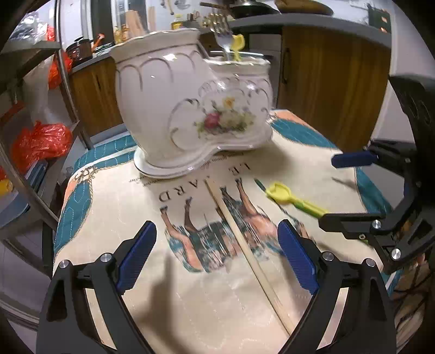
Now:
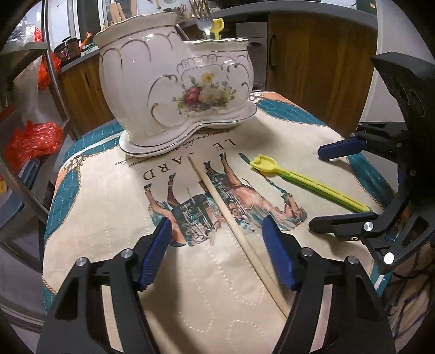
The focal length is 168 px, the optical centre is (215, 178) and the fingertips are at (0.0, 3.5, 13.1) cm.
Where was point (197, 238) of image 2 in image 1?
[213, 264]
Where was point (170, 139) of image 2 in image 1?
[188, 161]
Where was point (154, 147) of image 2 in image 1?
[171, 169]
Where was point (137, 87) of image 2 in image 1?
[157, 109]
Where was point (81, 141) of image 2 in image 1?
[92, 152]
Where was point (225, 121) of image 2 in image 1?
[242, 145]
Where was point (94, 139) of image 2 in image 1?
[107, 151]
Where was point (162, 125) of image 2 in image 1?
[180, 148]
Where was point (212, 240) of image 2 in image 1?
[228, 267]
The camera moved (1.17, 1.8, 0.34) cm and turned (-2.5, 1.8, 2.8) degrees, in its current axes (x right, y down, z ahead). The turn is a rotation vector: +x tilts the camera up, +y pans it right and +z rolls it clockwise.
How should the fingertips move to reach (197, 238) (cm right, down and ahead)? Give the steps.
Same point in image 1: (213, 264)
Lens distortion: too large to triangulate
Depth by eye ≈ 11.9 cm
Right of the camera ≈ -1.4 cm
Down from the camera ≈ 4.4 cm
From the fingertips = (right, down, depth) - fingertips = (-1.4, 4.4, 11.9) - (0.0, 3.5, 13.1) = (-1.4, 0.9, -1.2) cm
Would closing now pinch that exact spot? yes
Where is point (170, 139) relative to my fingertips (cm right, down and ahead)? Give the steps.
Same point in image 1: (188, 161)
Lens distortion: too large to triangulate
Depth by eye ≈ 16.9 cm
Right of the camera ≈ -4.7 cm
Down from the camera ≈ -4.1 cm
From the fingertips = (right, down, depth) - fingertips = (-4.7, -4.1, 16.9) - (0.0, 3.5, 13.1) = (-4.7, -7.6, 3.8) cm
Would closing now pinch that exact spot? no
